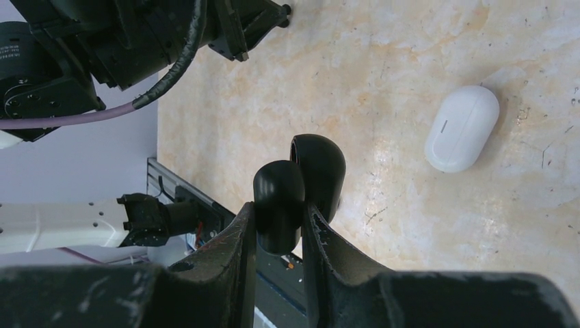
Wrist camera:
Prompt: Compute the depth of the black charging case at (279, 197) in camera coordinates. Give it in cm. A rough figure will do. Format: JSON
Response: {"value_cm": 12}

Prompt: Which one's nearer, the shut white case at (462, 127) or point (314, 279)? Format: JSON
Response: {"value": "point (314, 279)"}

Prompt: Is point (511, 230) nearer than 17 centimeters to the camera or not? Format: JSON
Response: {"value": false}

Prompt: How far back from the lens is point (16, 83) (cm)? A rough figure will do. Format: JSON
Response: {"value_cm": 21}

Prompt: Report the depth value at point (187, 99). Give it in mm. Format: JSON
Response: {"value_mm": 601}

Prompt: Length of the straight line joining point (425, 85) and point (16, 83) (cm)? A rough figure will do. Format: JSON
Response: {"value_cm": 32}

